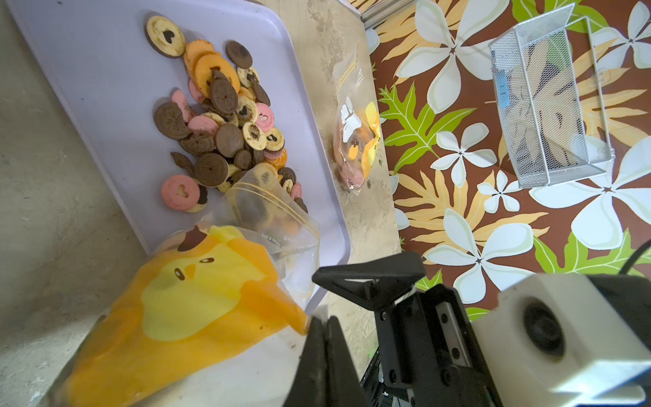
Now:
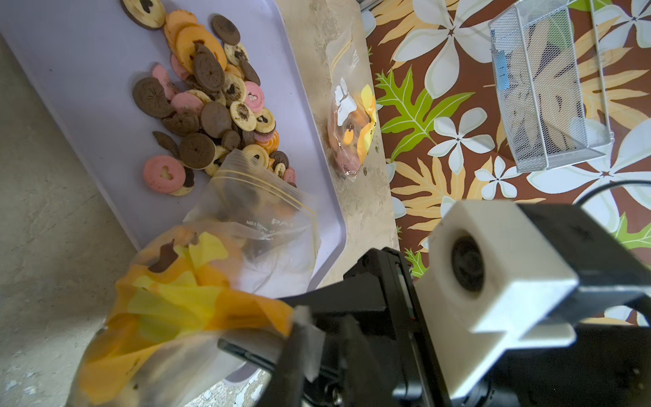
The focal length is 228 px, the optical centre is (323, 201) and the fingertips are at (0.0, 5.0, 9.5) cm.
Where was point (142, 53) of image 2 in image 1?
[162, 80]
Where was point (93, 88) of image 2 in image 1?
[119, 114]
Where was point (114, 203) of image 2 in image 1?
[134, 221]
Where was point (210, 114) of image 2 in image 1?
[224, 135]
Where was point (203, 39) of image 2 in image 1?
[219, 66]
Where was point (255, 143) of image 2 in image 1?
[265, 161]
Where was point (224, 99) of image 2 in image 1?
[237, 120]
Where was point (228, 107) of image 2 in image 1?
[240, 128]
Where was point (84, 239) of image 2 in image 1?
[106, 256]
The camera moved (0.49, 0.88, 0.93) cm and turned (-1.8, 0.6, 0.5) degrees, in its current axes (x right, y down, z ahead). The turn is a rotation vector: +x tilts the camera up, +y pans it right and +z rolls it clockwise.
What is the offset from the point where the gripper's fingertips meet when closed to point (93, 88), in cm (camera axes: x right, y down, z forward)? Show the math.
Match in image 1: (119, 114)
Lens distortion: small, but non-square pixels can throw off triangulation
Depth by eye ≈ 16.7 cm
Right of the camera ≈ -16.9 cm
Down from the camera ≈ -7.8 cm
Offset = (right, down, depth) − fingertips = (-16.9, -7.8, 16.7) − (0.0, 5.0, 9.5) = (-16.9, -12.8, 7.2) cm
Between the fingers? no
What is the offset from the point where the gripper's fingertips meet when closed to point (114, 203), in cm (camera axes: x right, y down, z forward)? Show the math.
Match in image 1: (134, 221)
Lens distortion: small
Without the rotation = (134, 221) rotated by (1.8, -0.6, -0.5) degrees = (131, 216)
Shift in x = 131 − 114 = 17 px
Pixels from centre = 131 − 323 = -192 px
Depth = (focal length × move right − pixels from centre × move ahead) / shift = (228 × 0.49 − (-192) × 0.93) / 17 = (111.72 − (-178.56)) / 17 = 290.28 / 17 = 17.1 cm
Right of the camera = (x − centre x) × depth / focal length = (114 − 323) × 17.1 / 228 = -15.7 cm
Down from the camera = (y − centre y) × depth / focal length = (203 − 201) × 17.1 / 228 = 0.2 cm
Offset = (right, down, depth) − fingertips = (-15.7, 0.2, 17.1) − (0.0, 5.0, 9.5) = (-15.7, -4.8, 7.6) cm
Between the fingers? no
